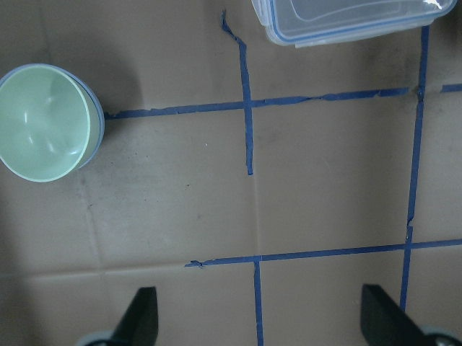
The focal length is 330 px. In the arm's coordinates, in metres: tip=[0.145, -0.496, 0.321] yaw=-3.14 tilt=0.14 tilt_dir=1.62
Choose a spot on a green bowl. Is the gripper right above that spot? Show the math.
Green bowl: at (52, 120)
Going straight down, the gripper lands at: (239, 161)
Gap right in the image ≈ -0.252 m
Gap up in the image ≈ 0.062 m
Image right, in the arm's axes = (cos(yaw), sin(yaw)) = (cos(-3.14), sin(-3.14)) = (-1.000, -0.002)
Image up, in the arm's axes = (-sin(yaw), cos(yaw)) = (0.002, -1.000)
Move = gap right × image right + gap up × image up = -0.252 × (-1.000, -0.002) + 0.062 × (0.002, -1.000) = (0.252, -0.061) m
Goal = tip + move = (0.145, -0.496) + (0.252, -0.061) = (0.397, -0.557) m
Length of the move = √(0.252² + (-0.061)²) = 0.259 m
Lined up (within 0.02 m)? 0.259 ≥ 0.02, so no
